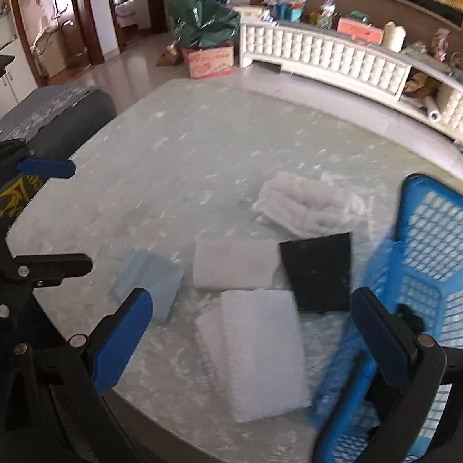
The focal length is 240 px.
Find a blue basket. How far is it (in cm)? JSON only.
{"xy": [441, 276], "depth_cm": 21.5}
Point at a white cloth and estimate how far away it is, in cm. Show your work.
Position in the image: (312, 208)
Endpoints: (260, 191), (356, 225)
Apparent size = sqrt((356 - 260)^2 + (225 - 191)^2) = 102 px
True size ≈ 12.0 cm
Distance = focal length * true size / apparent size = 240 * 12.0 / 102 = 28.2 cm
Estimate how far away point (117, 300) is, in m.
0.209
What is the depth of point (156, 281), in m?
0.223
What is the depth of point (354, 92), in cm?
124.1
